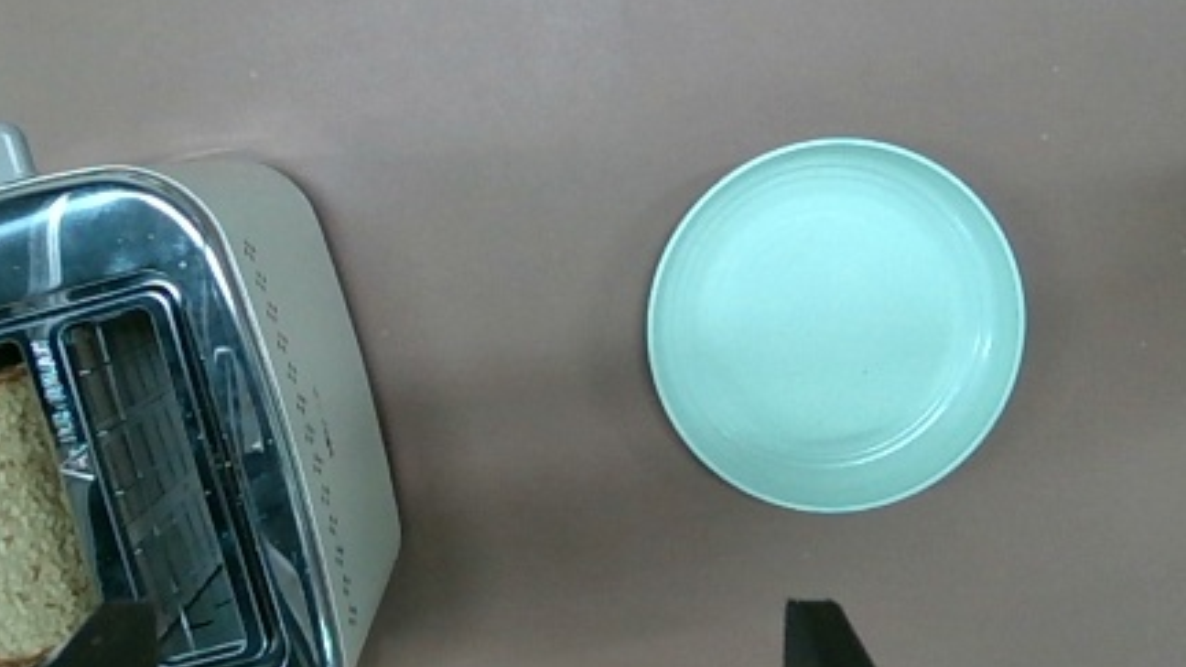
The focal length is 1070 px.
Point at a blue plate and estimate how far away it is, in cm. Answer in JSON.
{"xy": [835, 303], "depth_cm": 57.2}
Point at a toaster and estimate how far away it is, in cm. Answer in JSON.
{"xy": [168, 311], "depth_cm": 39.6}
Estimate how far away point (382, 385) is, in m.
0.584
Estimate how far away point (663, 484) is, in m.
0.587
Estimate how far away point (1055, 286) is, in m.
0.576
